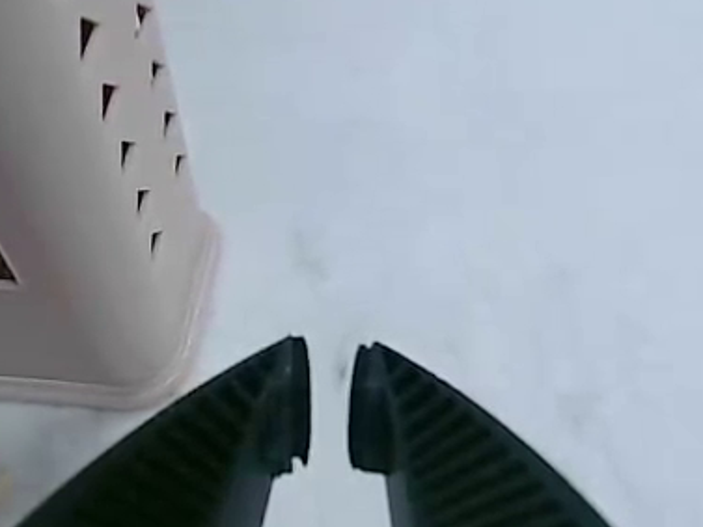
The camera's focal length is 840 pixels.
Q1. Please estimate how far the surface at 276,194 lies from the surface at 426,514.
A1. Estimated: 19.4 centimetres.

Q2. What is the Euclidean distance between the surface at 437,90 and the surface at 603,462?
A2. The distance is about 15.1 centimetres.

Q3. Tell me how far into the scene the surface at 603,462 sits, measured from the camera.
A3. The depth is 22.3 centimetres.

Q4. The surface at 32,110 or the surface at 437,90: which one is farther away from the camera?
A4. Probably the surface at 437,90.

Q5. Is the surface at 426,514 at less than 6.9 centimetres from the camera?
A5. No

Q6. What's the distance to the surface at 276,194 from the camera position?
A6. It's 28.2 centimetres away.

Q7. What is the true 3D distance from the surface at 398,291 to the surface at 323,410?
A7. About 4.6 centimetres.

Q8. What is the depth value of the surface at 323,410?
A8. Looks like 23.3 centimetres.

